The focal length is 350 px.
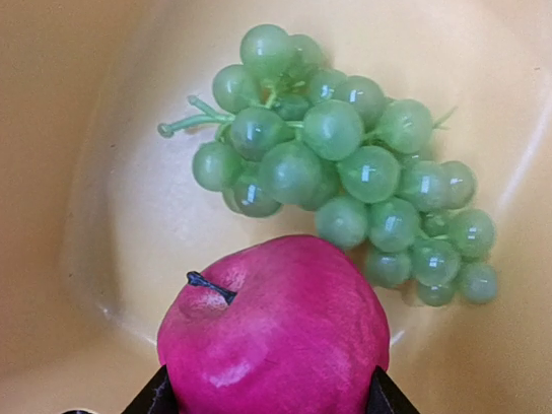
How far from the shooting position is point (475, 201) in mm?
137

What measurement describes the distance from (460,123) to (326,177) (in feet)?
0.222

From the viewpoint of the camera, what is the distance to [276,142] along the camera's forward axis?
117 millimetres

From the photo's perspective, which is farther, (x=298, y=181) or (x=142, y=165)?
(x=142, y=165)

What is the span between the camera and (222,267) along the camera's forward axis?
0.107m

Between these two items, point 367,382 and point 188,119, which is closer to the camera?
point 367,382

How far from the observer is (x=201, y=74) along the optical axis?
0.140 m

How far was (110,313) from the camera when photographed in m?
0.180

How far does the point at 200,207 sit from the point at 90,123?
0.065 meters

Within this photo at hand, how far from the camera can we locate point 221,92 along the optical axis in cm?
12.8

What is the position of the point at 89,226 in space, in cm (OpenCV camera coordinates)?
(-10.0, 1.1, 16.8)

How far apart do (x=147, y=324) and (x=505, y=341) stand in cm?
17.7

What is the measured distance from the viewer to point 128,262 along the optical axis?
0.170m

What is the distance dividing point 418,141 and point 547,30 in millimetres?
93

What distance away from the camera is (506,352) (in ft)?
0.348

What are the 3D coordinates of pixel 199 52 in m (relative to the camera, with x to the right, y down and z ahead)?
(-0.033, -0.067, 0.138)

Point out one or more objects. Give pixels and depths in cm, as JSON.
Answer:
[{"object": "red apple", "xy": [275, 338], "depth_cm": 7.3}]

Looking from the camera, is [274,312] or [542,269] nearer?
[274,312]
